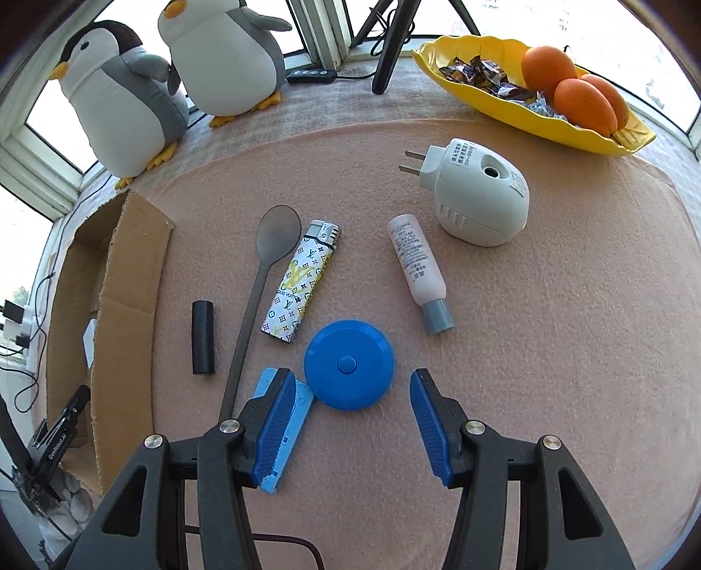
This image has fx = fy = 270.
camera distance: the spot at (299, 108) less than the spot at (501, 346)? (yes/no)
no
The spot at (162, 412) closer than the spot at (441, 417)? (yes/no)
no
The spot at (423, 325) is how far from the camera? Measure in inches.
About 6.0 inches.
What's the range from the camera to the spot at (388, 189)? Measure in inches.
The spot at (388, 189) sits about 7.2 inches away.
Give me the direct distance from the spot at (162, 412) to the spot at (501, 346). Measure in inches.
Looks like 9.9 inches.
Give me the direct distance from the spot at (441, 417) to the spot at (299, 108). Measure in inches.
That's roughly 12.4 inches.
